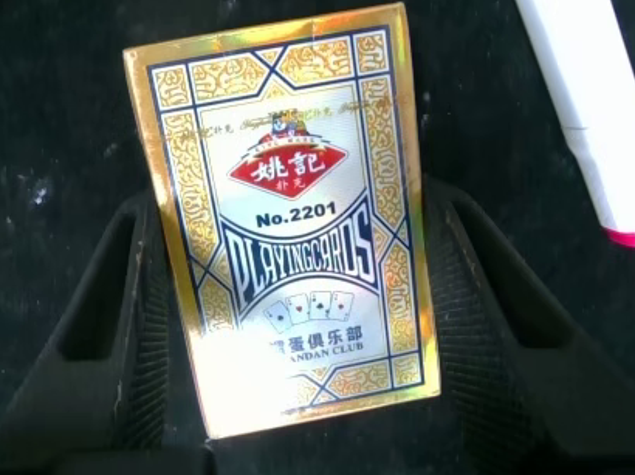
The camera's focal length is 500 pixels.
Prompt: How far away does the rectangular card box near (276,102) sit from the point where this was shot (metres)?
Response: 0.104

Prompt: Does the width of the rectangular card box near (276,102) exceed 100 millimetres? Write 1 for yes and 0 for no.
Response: 0

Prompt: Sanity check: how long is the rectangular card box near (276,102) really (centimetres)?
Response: 9.1

